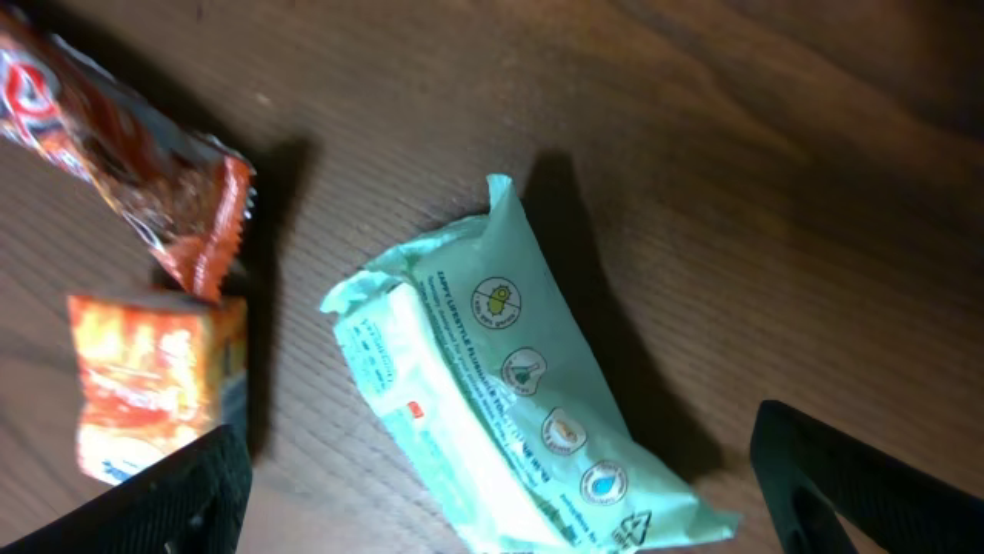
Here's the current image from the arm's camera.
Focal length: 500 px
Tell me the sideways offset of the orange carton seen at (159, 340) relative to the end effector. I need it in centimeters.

11 centimeters to the left

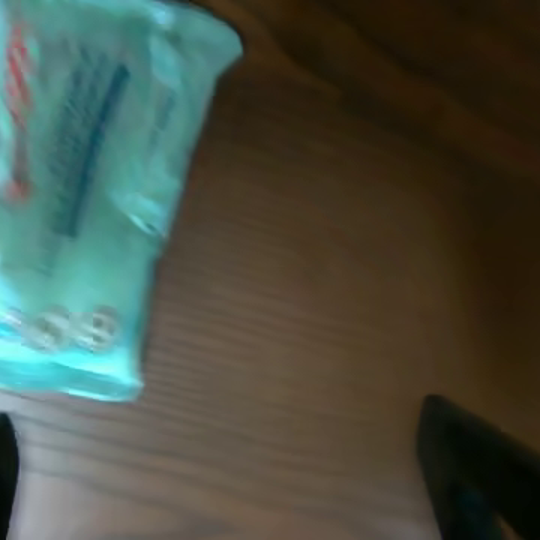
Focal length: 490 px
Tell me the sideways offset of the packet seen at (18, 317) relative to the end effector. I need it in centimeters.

6 centimeters to the left

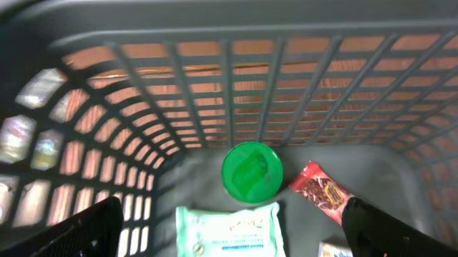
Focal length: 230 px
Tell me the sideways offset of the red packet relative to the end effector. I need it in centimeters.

12 centimeters to the right

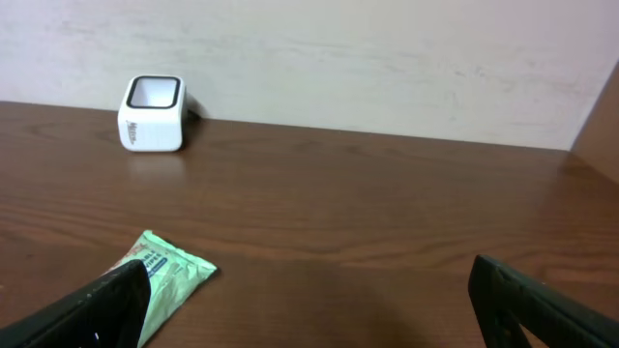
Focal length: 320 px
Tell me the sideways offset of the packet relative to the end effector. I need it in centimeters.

11 centimeters to the left

